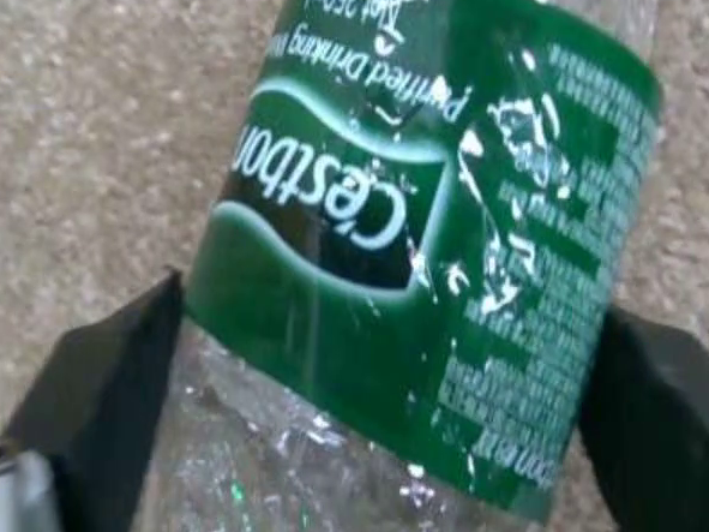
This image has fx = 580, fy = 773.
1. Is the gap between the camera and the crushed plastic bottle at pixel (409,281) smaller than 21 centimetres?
yes
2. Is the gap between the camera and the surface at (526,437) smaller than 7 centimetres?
no
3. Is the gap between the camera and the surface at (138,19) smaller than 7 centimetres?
no
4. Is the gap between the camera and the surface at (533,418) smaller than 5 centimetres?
no
